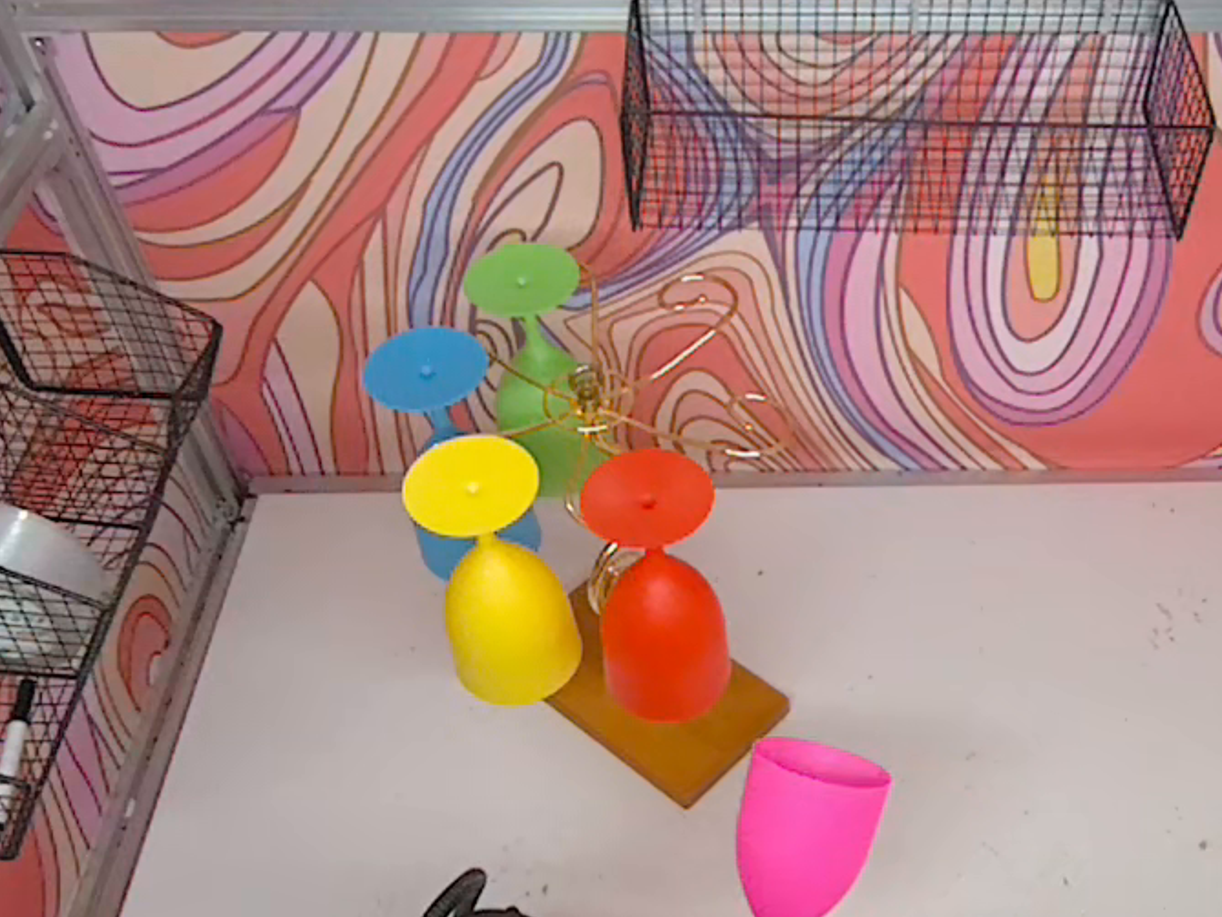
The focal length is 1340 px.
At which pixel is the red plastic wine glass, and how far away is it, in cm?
(663, 651), 84.6 cm
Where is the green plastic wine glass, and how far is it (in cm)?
(539, 400), 83.8 cm
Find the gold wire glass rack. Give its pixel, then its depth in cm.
(592, 411), 83.8 cm
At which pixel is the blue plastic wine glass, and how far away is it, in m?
(430, 371), 0.824 m
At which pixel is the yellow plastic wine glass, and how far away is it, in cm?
(514, 632), 82.8 cm
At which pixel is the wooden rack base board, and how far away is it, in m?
(689, 758), 1.027 m
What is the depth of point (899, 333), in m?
1.168
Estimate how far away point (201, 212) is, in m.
1.052
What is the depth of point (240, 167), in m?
1.028
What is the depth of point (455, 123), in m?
1.012
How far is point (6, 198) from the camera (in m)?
0.884
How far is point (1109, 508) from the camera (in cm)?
122.0
